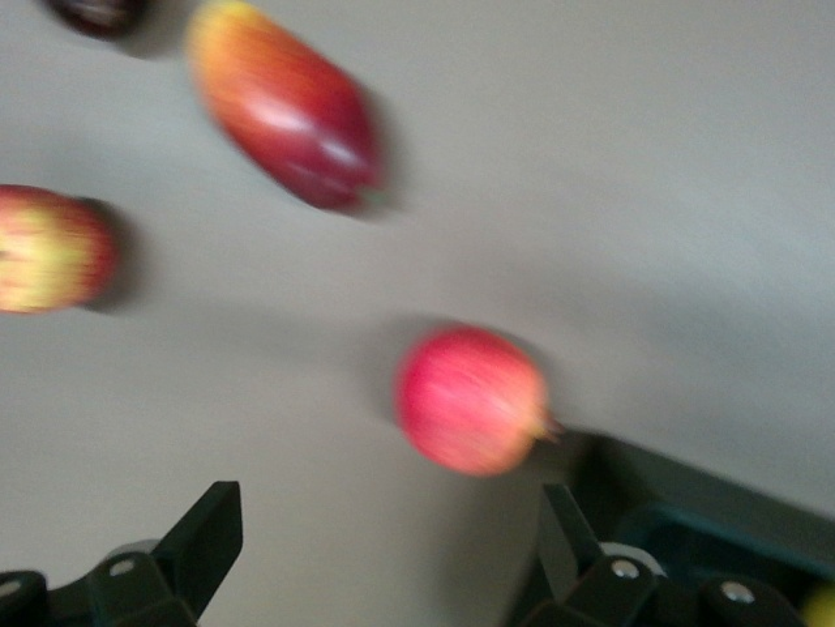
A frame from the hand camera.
Still short of the apple at pixel <59, 254> after the jaws advance 70 millimeters straight ahead? -> yep
Still short of the small dark purple fruit at pixel <114, 25> after the jaws advance 200 millimeters straight ahead? -> nope
Before grasping the small dark purple fruit at pixel <114, 25>, does the gripper need to go left? -> yep
Gripper needs to face the apple at pixel <59, 254>. What's the shift across and up/down? (Unit: mm) -> About 182 millimeters to the left and 87 millimeters up.
The small dark purple fruit at pixel <114, 25>: how far above or below the gripper axis, as the wrist camera sees it? (Unit: mm) -> Nudge it 206 millimeters up.
